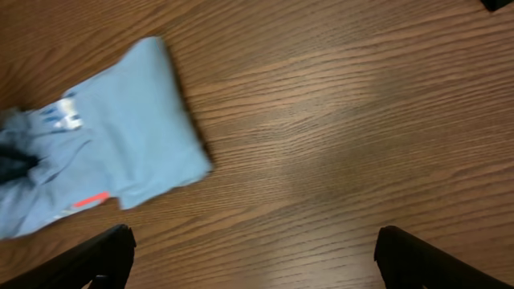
1. What distance is the cloth at <111, 140> from the robot's fingertips?
1: 18.8cm
2: 30.5cm
3: 7.1cm
4: 11.5cm
2
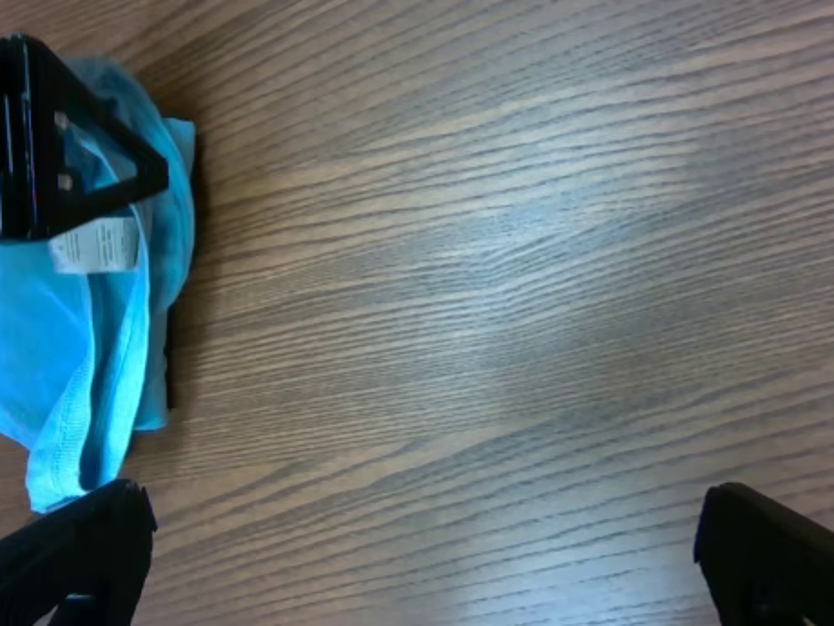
2. What distance is the cloth at <33, 342> from the robot's fingertips?
1: 56.7cm
2: 30.4cm
3: 105.9cm
4: 197.6cm
2
